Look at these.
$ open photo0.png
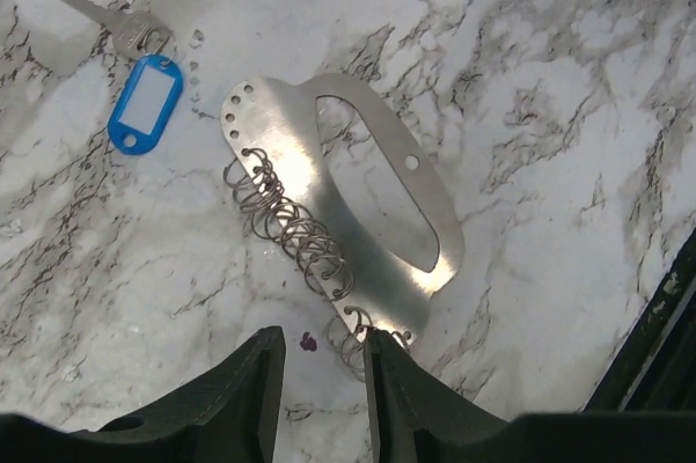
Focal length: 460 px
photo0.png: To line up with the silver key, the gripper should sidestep left.
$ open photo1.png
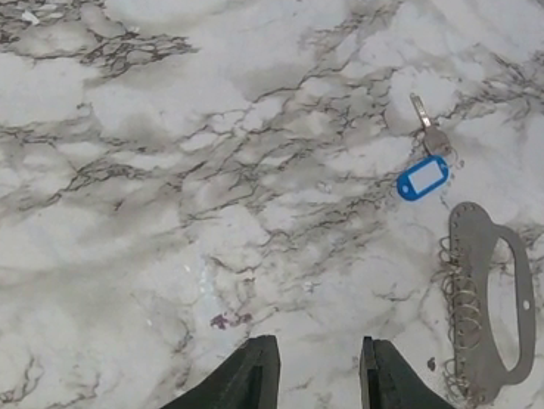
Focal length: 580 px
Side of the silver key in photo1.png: right.
